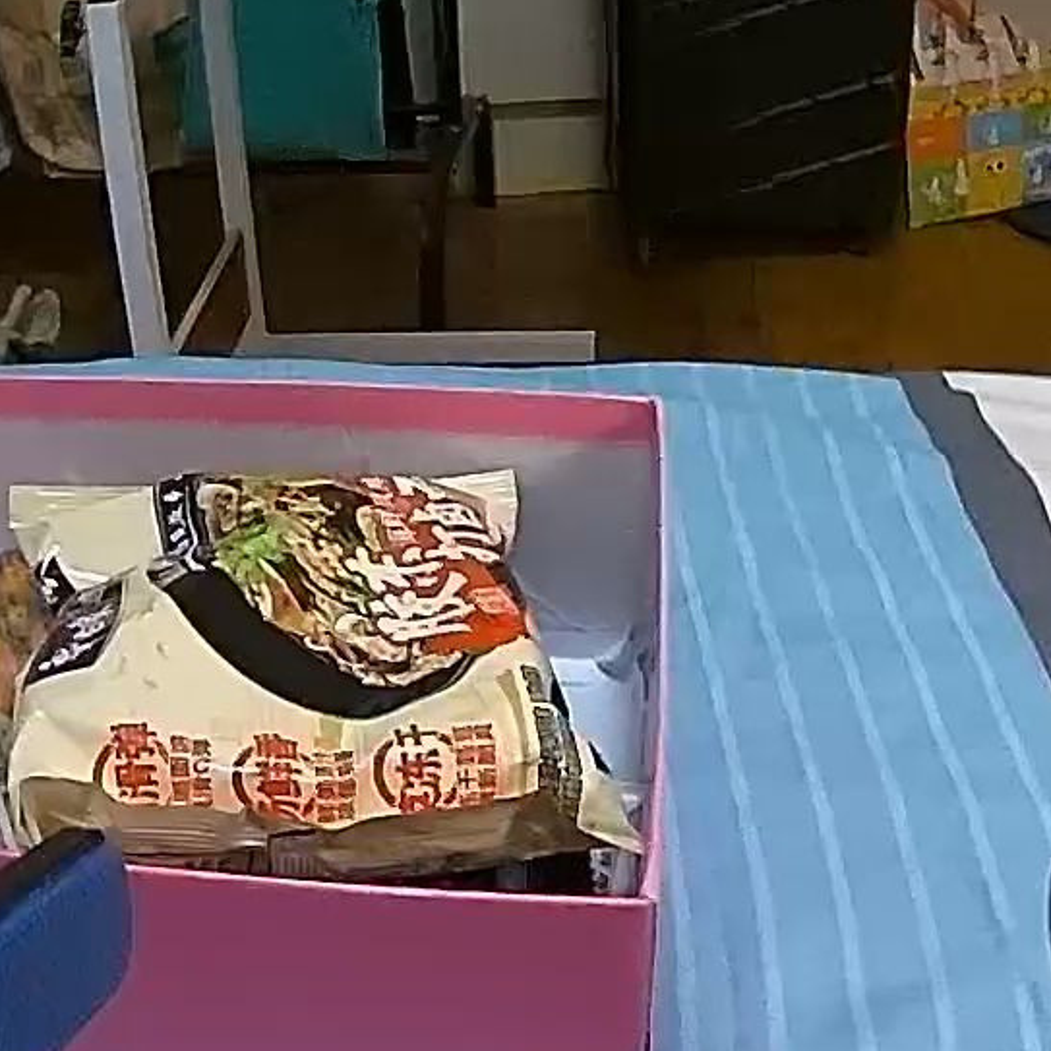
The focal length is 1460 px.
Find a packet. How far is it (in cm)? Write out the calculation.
Position in the image: (281, 676)
Edge pixels: (26, 680), (553, 673)
Size in the image = sqrt((553 - 26)^2 + (680 - 673)^2) = 527 px
Actual size: about 12.4 cm
Depth = focal length * actual size / size in the image = 1460 * 12.4 / 527 = 34.4 cm
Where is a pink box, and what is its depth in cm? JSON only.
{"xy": [475, 1024], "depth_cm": 30.7}
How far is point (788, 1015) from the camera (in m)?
0.377
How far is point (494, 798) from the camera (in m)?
0.319
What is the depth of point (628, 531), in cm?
47.1
